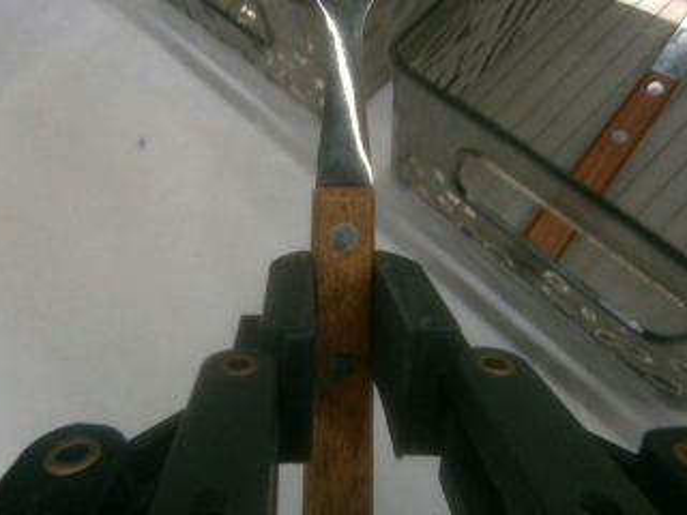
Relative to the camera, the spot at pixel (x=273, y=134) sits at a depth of 22.7 centimetres.
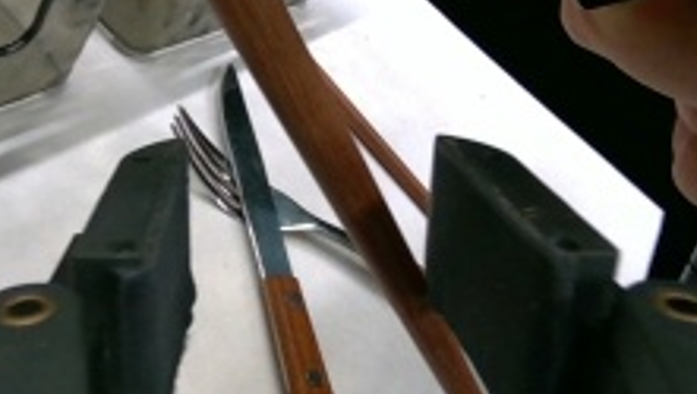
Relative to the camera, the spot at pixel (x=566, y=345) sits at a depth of 8.6 centimetres.
